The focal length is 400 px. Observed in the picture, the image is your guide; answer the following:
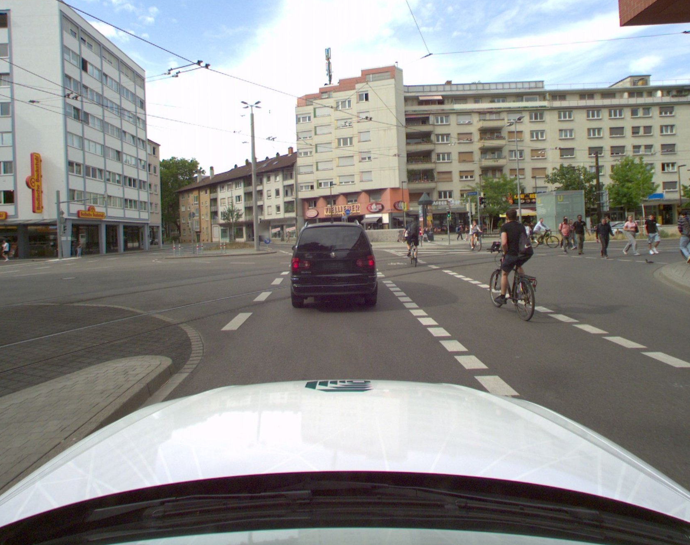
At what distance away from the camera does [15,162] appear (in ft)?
119

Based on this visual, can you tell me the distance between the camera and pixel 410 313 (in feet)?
24.5

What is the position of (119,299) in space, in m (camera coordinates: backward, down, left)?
(-10.26, 0.65, 5.84)

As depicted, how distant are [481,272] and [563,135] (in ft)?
186

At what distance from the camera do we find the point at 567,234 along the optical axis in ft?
64.7

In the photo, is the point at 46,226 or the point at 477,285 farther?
the point at 46,226

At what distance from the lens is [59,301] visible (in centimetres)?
1018

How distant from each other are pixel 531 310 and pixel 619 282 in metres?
5.53

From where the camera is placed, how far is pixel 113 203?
45759 millimetres

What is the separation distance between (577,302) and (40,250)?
2112 inches

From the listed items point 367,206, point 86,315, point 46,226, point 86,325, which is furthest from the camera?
point 367,206

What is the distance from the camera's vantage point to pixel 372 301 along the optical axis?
7.79 meters

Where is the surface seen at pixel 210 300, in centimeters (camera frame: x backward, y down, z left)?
(-968, 65, 327)

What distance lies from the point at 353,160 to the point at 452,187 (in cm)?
1506

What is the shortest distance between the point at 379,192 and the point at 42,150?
3885cm

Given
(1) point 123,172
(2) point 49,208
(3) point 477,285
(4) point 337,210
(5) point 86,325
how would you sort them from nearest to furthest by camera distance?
1. (5) point 86,325
2. (3) point 477,285
3. (2) point 49,208
4. (1) point 123,172
5. (4) point 337,210

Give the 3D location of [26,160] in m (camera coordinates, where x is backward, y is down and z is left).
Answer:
(-36.34, -10.59, 30.53)

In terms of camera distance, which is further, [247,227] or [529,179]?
[247,227]

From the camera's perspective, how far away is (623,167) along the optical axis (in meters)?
40.7

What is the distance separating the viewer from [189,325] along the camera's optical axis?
6.95 metres

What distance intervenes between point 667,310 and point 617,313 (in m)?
0.99

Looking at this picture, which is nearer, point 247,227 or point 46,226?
point 46,226

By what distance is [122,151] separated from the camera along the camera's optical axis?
156ft
